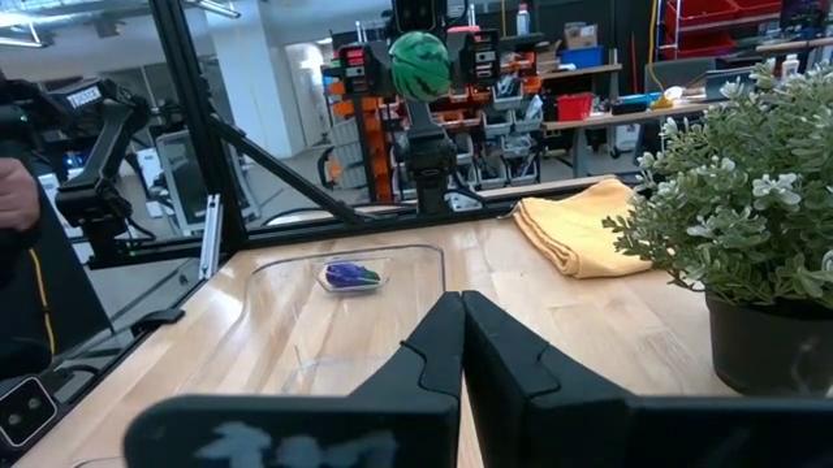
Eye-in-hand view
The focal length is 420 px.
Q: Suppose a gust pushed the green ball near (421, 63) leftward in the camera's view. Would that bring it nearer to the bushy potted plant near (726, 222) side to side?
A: no
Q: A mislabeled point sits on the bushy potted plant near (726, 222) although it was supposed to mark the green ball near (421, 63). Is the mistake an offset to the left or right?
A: right
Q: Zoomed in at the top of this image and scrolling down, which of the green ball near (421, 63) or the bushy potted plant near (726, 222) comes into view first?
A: the green ball
